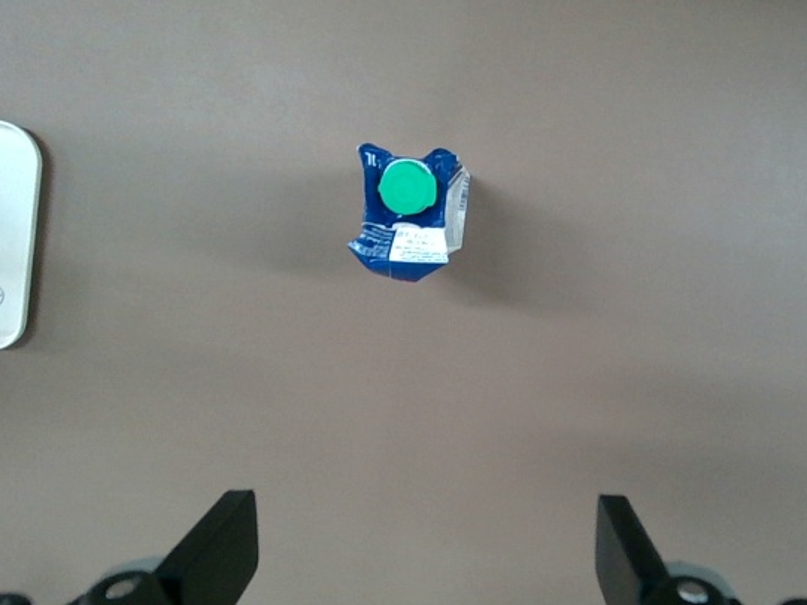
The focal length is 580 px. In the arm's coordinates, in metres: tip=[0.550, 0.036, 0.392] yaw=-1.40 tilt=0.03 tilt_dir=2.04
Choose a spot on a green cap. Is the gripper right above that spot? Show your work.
Green cap: at (409, 184)
Where the gripper would land: (468, 309)
Offset right in the picture ≈ -0.028 m
Offset up in the picture ≈ 0.104 m
Picture right, in the arm's axes = (cos(yaw), sin(yaw)) = (cos(-1.40), sin(-1.40)) = (0.170, -0.985)
Picture up, in the arm's axes = (-sin(yaw), cos(yaw)) = (0.985, 0.170)
Move = offset right * picture right + offset up * picture up = -0.028 * (0.170, -0.985) + 0.104 * (0.985, 0.170) = (0.098, 0.045) m
Target = tip + move = (0.550, 0.036) + (0.098, 0.045) = (0.648, 0.081) m
Distance to move = sqrt(0.098^2 + 0.045^2) = 0.108 m
Lined up (within 0.02 m)? 0.108 >= 0.02, so no
